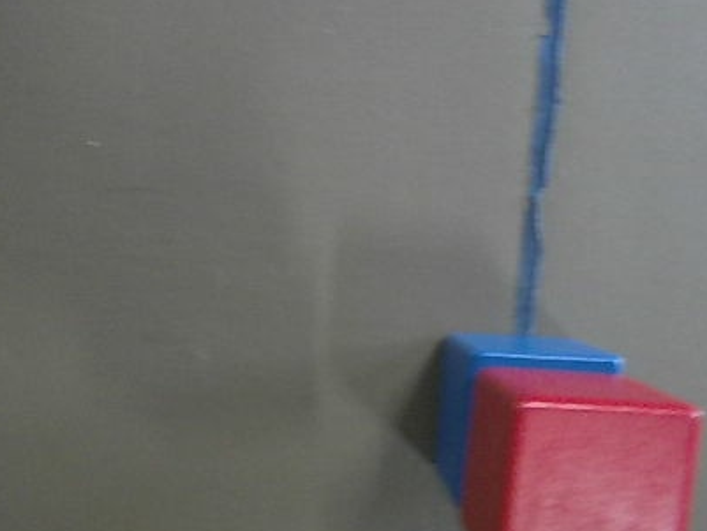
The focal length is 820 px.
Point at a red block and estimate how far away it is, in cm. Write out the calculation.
Pixel: (582, 461)
Edges: (470, 466), (692, 494)
Size in the image = √((692 - 470)² + (494 - 466)²) = 224 px
Physical size ≈ 6.0 cm
Distance from the camera = focal length × physical size / size in the image = 820 × 6.0 / 224 = 22.0 cm
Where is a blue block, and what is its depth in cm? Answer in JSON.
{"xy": [469, 351], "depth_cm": 25.7}
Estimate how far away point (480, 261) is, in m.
0.30
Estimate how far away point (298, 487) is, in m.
0.29
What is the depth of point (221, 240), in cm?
28.4
